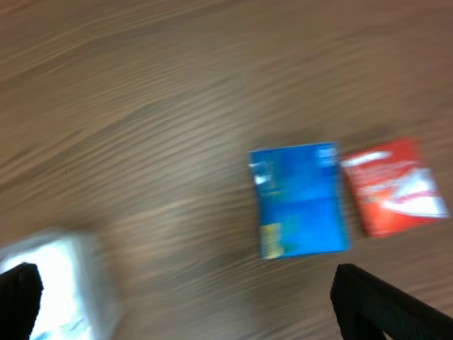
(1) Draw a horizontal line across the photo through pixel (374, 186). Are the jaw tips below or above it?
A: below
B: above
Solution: A
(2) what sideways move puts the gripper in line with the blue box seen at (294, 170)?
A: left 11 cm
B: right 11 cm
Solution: B
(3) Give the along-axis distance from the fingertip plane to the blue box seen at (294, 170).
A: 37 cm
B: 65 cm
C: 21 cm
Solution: C
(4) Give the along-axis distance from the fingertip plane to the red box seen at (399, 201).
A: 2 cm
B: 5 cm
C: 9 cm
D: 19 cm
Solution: D
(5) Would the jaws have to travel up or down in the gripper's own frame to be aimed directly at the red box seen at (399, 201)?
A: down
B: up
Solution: A
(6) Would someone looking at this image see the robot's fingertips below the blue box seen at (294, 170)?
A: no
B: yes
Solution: B
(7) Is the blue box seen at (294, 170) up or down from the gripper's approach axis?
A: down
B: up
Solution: A
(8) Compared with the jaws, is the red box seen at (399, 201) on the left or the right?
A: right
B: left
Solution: A
